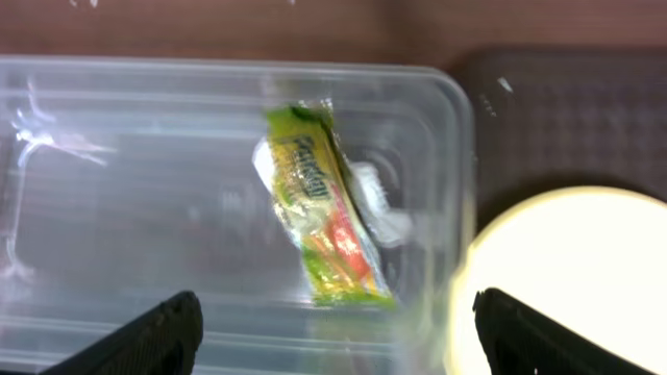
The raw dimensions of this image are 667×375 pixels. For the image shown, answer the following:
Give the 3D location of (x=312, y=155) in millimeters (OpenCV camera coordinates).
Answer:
(-13, -17, 178)

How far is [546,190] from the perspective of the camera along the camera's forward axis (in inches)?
8.93

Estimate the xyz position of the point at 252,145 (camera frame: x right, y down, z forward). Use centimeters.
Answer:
(-6.0, -3.1, 24.3)

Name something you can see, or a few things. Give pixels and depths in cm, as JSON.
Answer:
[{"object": "wrapper", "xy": [317, 213], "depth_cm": 19.4}]

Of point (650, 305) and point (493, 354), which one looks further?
point (650, 305)

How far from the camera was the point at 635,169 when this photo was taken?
0.22 metres

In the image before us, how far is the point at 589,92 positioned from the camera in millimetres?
230

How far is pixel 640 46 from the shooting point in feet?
0.76

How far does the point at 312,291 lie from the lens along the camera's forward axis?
0.23 m

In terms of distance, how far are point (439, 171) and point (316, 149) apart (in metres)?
0.10

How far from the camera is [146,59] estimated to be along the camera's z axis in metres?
0.26

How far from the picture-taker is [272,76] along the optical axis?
0.814ft

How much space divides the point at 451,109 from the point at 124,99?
23.9 centimetres

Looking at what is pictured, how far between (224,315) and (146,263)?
6.9cm

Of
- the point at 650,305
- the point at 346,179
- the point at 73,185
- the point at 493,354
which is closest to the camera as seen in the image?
the point at 493,354

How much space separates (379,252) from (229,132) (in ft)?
0.45

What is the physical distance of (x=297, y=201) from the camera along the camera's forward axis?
0.636ft

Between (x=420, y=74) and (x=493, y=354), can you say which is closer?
(x=493, y=354)
